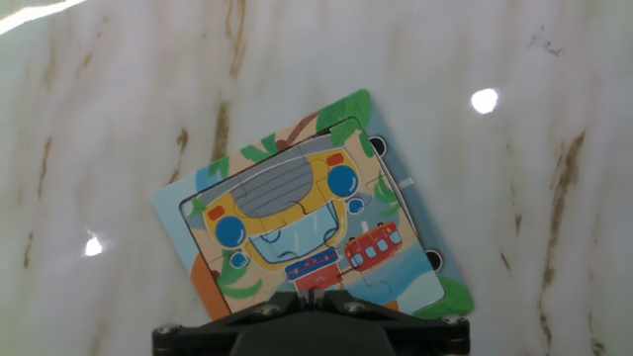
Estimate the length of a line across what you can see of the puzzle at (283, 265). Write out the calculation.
Real size ≈ 14.3 cm
Opposite edges: (204, 305), (418, 198)
Size in the image = sqrt((418 - 204)^2 + (305 - 198)^2) = 239 px
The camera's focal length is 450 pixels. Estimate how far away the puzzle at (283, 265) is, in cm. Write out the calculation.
Depth = focal length * real size / size in the image = 450 * 14.3 / 239 = 26.9 cm
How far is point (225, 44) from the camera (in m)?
0.270
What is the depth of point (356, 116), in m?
0.266
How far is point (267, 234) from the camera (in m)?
0.266
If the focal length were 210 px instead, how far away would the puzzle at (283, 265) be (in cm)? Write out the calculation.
Depth = focal length * real size / size in the image = 210 * 14.3 / 239 = 12.6 cm
